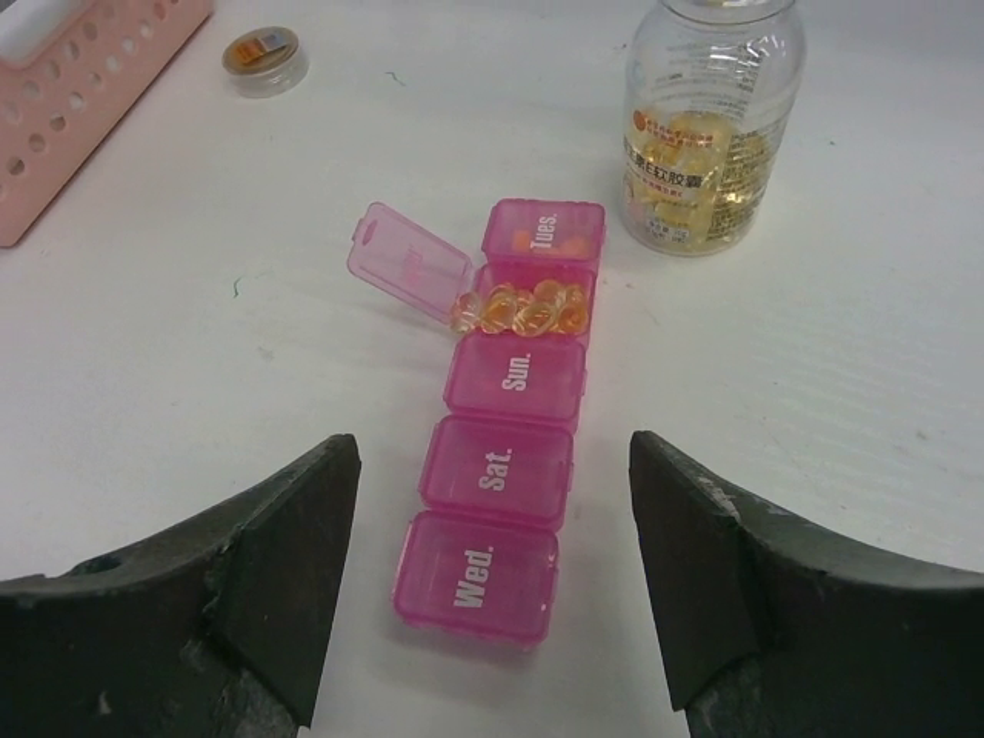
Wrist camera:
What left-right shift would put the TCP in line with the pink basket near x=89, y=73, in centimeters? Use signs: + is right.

-19.0

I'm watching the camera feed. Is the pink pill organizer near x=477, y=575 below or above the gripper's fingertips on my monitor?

below

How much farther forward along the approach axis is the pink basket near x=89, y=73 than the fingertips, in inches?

8.2

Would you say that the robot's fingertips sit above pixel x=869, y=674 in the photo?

yes

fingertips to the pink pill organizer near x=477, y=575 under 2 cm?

no

